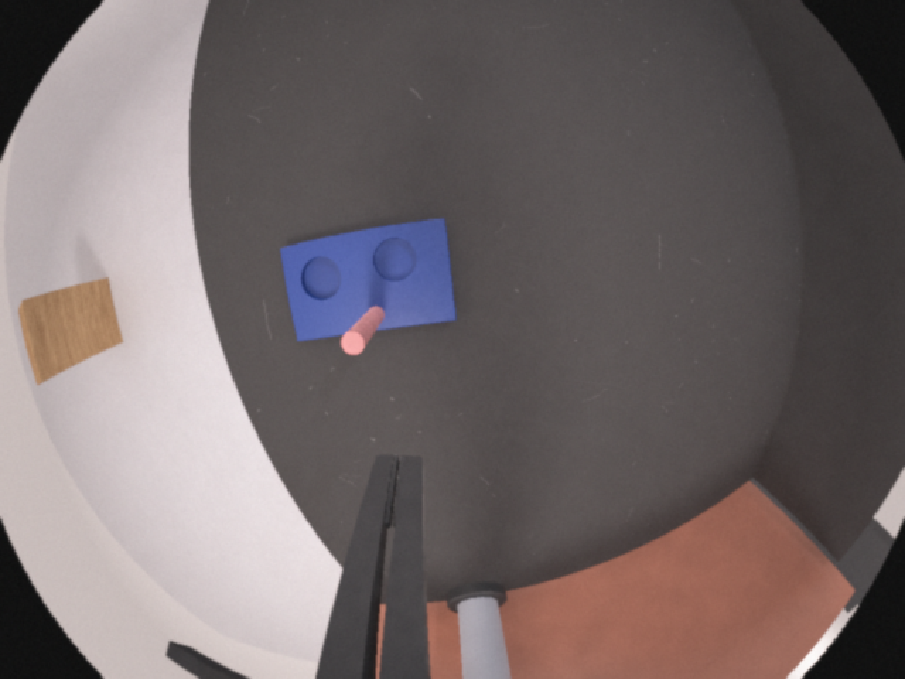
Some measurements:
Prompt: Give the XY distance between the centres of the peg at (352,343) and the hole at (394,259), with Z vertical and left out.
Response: 1.6 inches.

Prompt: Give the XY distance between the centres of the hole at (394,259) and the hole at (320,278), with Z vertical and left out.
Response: 2.1 inches.

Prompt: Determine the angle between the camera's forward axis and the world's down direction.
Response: 17 degrees.

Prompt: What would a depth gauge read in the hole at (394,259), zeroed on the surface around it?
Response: 0.2 inches.

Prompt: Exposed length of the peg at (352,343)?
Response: 2.6 inches.

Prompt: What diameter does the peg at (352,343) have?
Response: 0.5 inches.

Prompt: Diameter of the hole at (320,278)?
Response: 1.2 inches.

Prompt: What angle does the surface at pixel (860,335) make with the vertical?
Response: 0 degrees.

